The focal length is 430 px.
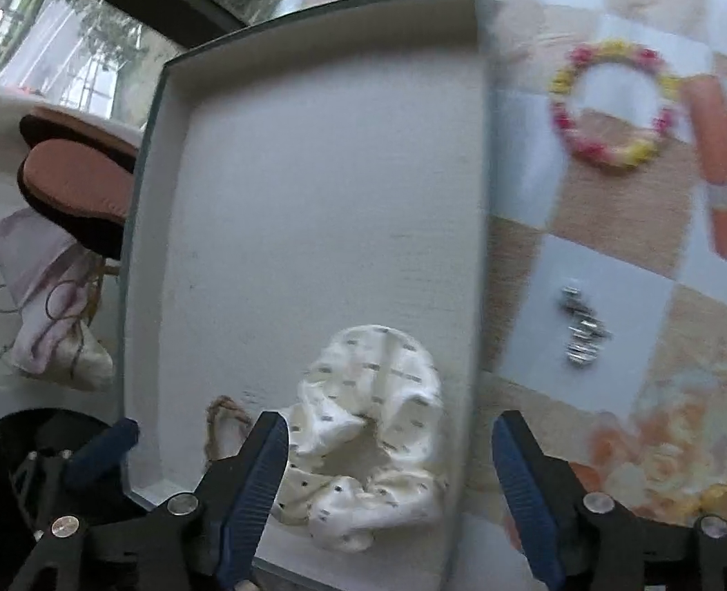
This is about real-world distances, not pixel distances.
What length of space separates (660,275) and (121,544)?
0.20 meters

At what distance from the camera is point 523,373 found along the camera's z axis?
17.2 cm

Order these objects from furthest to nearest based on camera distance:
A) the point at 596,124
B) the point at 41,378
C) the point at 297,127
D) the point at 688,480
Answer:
1. the point at 41,378
2. the point at 297,127
3. the point at 596,124
4. the point at 688,480

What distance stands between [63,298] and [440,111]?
1.739ft

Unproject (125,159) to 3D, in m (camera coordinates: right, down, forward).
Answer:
(-0.348, -0.201, 0.529)

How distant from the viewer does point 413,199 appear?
0.636 ft

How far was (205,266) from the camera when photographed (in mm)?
245

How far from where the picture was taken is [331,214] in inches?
8.31

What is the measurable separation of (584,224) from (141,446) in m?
0.29

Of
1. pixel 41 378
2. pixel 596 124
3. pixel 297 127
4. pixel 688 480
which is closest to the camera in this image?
pixel 688 480

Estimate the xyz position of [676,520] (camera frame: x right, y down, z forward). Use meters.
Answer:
(0.140, 0.101, 0.132)

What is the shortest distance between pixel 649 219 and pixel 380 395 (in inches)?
5.52

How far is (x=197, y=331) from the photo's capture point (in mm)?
246

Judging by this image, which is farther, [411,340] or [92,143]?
[92,143]

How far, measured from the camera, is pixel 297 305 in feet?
0.71

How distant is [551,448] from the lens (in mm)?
164

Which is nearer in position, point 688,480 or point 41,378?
point 688,480

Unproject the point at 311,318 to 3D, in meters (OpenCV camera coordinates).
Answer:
(-0.026, 0.011, 0.211)

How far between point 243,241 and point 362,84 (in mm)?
109

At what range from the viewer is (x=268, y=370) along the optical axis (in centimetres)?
22.0

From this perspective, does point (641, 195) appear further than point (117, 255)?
No

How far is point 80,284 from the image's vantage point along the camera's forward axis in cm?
49.1
